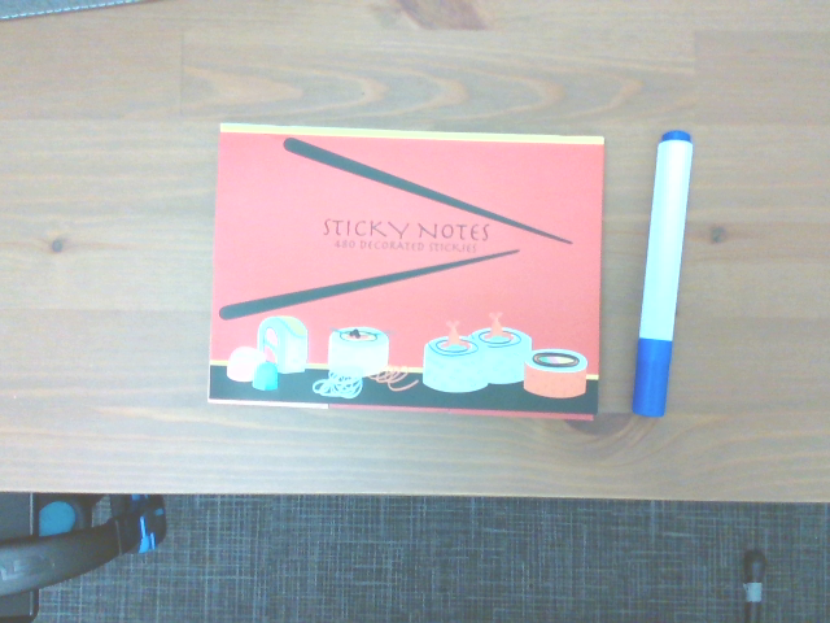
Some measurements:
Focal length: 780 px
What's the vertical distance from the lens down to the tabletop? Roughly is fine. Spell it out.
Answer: Thirty-seven centimetres.
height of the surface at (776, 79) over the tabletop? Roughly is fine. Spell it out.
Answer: Zero centimetres.
